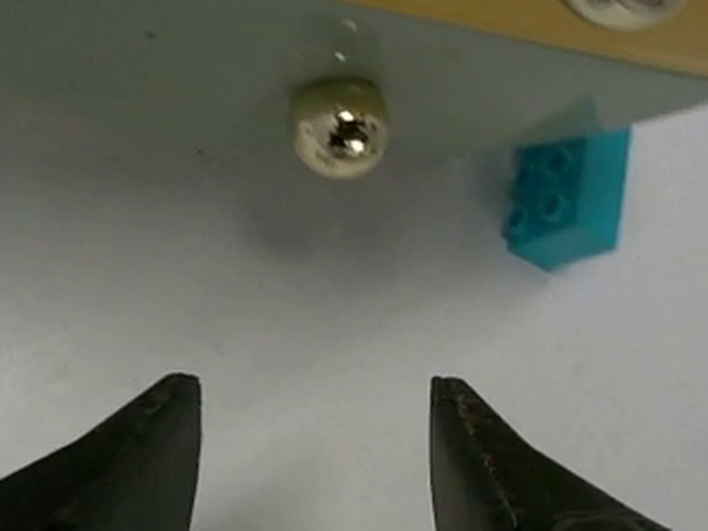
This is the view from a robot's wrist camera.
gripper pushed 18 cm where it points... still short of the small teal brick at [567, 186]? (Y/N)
N.
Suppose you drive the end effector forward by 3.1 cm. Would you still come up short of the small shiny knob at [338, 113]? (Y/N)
Y.
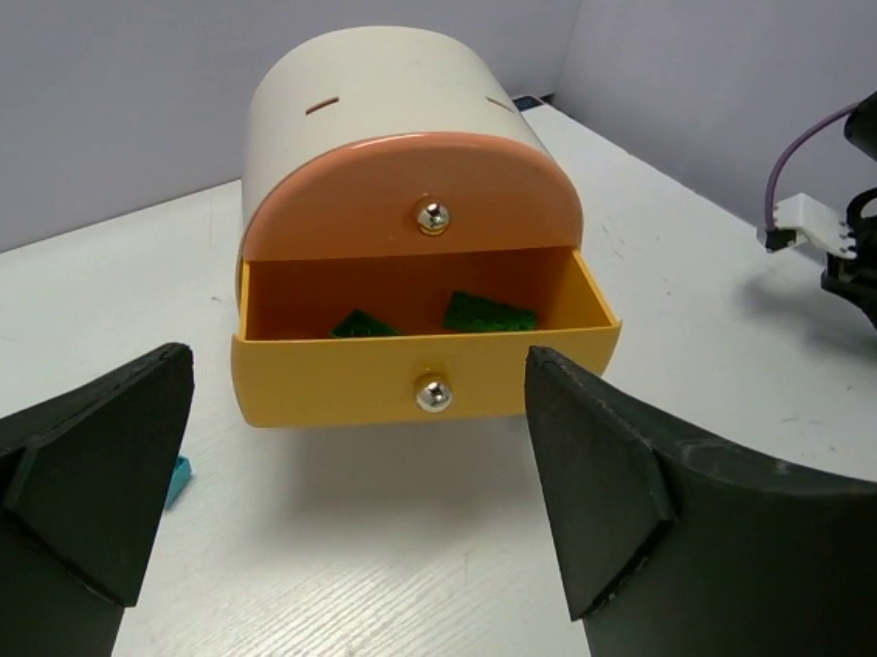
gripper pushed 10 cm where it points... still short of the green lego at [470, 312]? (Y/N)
Y.
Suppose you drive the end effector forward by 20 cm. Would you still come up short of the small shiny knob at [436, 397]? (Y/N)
N.
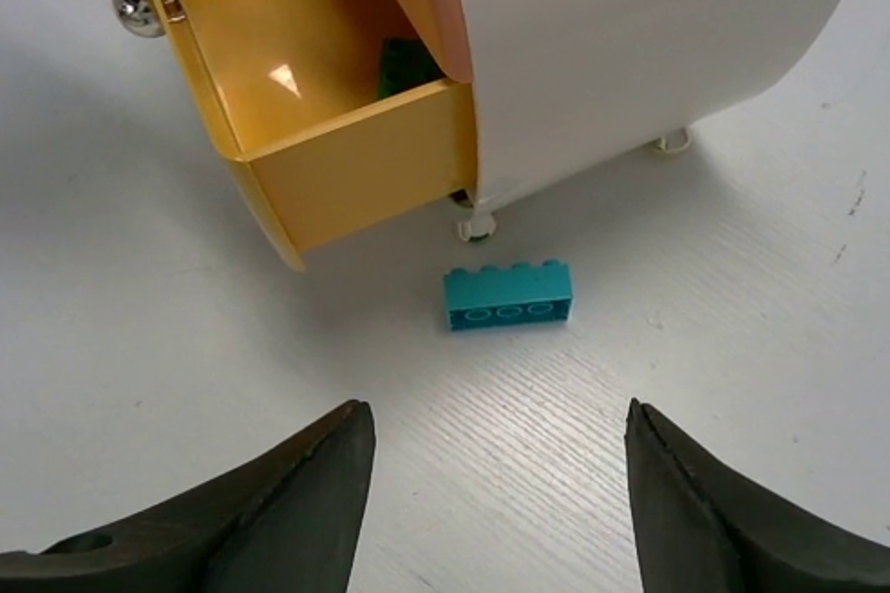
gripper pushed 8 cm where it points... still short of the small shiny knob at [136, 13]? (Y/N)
Y.
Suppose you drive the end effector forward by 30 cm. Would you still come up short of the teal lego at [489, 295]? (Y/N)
N.
